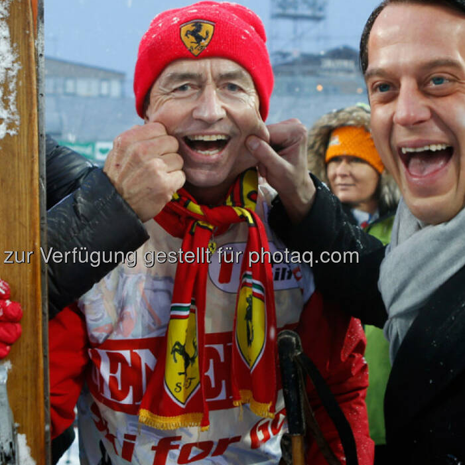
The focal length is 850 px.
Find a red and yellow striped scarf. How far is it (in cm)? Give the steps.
Location: (188, 314)
Endpoints: (201, 427), (245, 171)
Span in pixels = √((245 − 201)² + (427 − 171)²) = 260 px
Actual span ≈ 43.8 cm
Distance from the camera = focal length × actual span / span in pixels = 850 × 43.8 / 260 = 143.2 cm
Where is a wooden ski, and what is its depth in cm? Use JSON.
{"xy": [8, 195], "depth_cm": 123.4}
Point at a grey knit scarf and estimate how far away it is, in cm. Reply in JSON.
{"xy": [462, 232], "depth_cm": 125.8}
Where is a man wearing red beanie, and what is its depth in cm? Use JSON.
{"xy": [203, 314], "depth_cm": 143.4}
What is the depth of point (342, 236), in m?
1.494
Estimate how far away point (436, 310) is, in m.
1.266
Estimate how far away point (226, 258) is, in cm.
151.0
